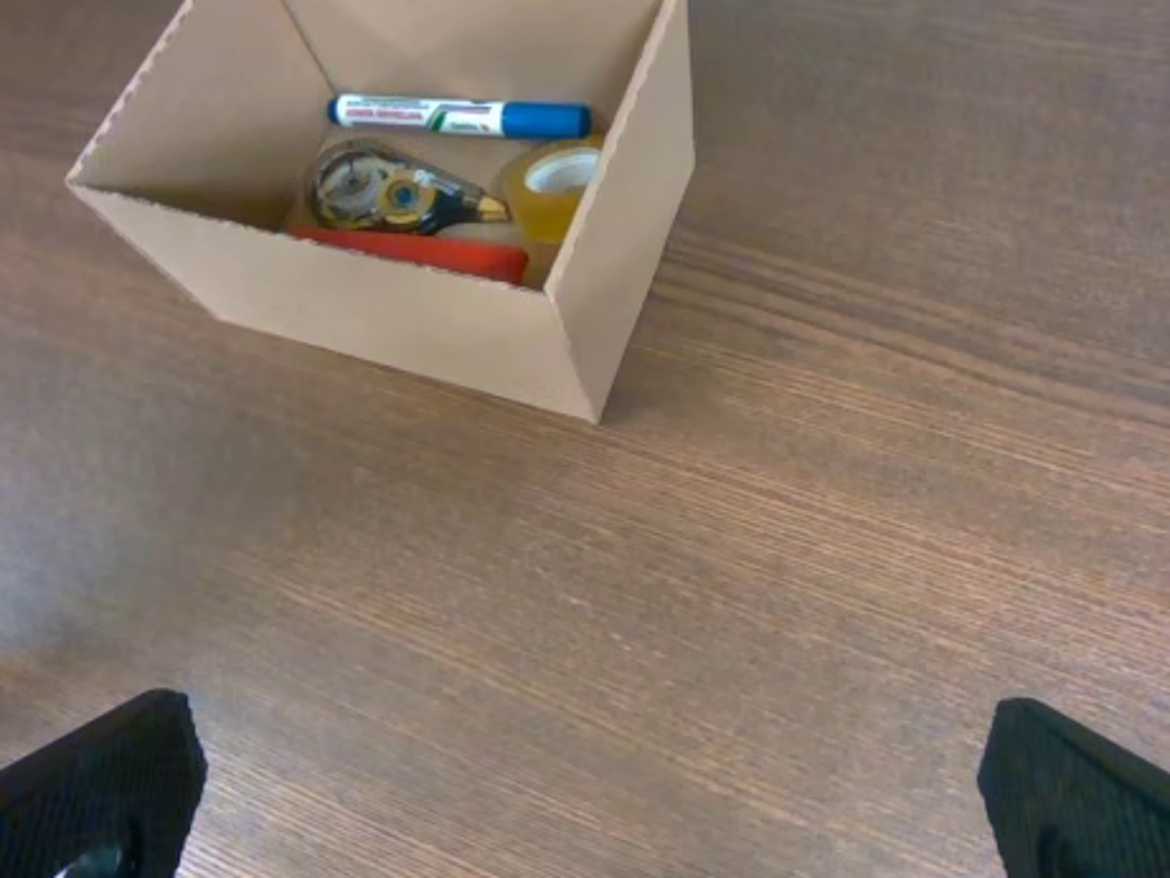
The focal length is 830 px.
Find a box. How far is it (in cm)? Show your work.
Location: (186, 176)
Edges: (142, 65), (674, 210)
Span in pixels = √((674 − 142)² + (210 − 65)²) = 551 px
Actual span ≈ 21.1 cm
Distance = focal length × actual span ÷ span in pixels = 830 × 21.1 ÷ 551 = 31.8 cm
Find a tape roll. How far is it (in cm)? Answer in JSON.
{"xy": [546, 178], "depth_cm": 36.1}
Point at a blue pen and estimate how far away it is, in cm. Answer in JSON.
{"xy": [463, 117], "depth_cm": 37.3}
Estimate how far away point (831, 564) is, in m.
0.30
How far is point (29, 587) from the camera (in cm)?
35.0
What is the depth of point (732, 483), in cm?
32.2
